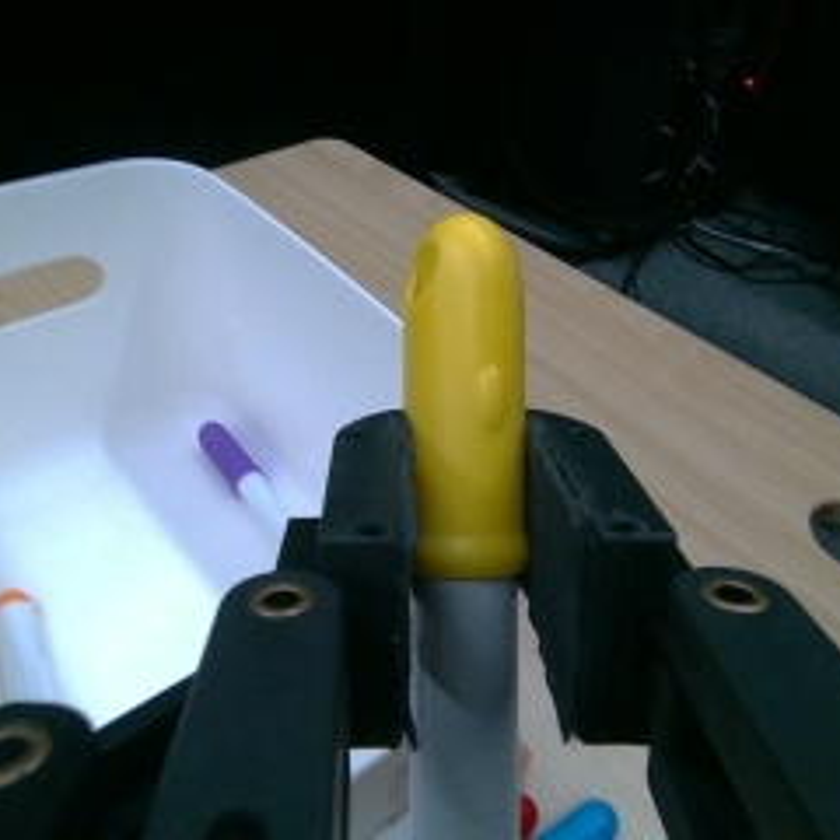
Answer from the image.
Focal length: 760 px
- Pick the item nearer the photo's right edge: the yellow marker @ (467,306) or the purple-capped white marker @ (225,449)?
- the yellow marker
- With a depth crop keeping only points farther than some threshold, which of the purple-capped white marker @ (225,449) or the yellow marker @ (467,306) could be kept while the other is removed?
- the purple-capped white marker
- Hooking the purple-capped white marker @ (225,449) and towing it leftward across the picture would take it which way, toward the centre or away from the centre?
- away from the centre
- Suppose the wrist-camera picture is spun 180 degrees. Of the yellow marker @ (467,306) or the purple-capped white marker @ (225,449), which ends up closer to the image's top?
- the purple-capped white marker
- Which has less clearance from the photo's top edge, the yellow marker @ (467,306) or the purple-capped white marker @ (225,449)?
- the yellow marker
